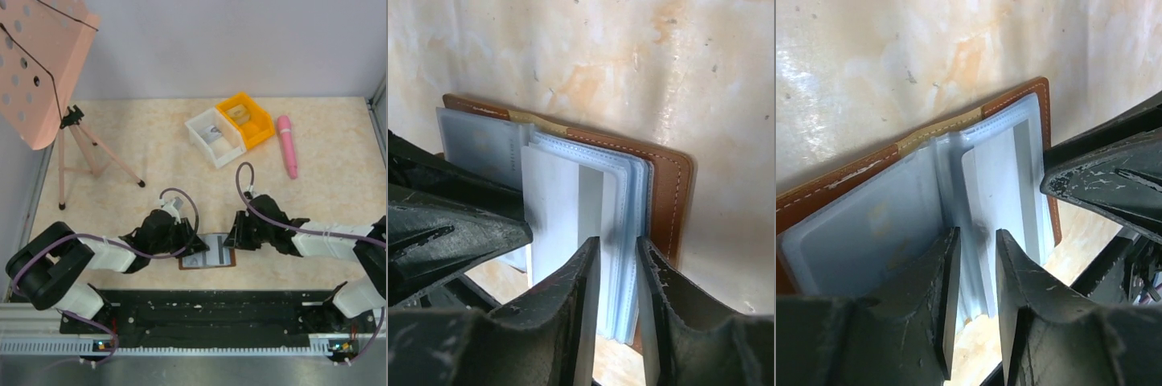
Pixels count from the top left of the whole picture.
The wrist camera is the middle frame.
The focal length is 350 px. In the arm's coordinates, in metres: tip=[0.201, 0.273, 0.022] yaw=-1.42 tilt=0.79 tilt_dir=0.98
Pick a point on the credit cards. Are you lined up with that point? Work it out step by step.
Credit cards: pixel (550, 210)
Spot straight below the gripper: (621, 241)
Error right in the image: about -0.041 m
Error up in the image: about 0.005 m
Image right, in the arm's axes = (cos(yaw), sin(yaw)) = (cos(-1.42), sin(-1.42)) = (0.150, -0.989)
Image up, in the arm's axes = (-sin(yaw), cos(yaw)) = (0.989, 0.150)
Move = error right * image right + error up * image up = -0.041 * (0.150, -0.989) + 0.005 * (0.989, 0.150) = (-0.001, 0.041) m
Goal = tip + move = (0.201, 0.273) + (-0.001, 0.041) = (0.200, 0.314) m
Length of the move = sqrt((-0.001)^2 + 0.041^2) = 0.041 m
Lined up (within 0.02 m)? 0.041 >= 0.02, so no
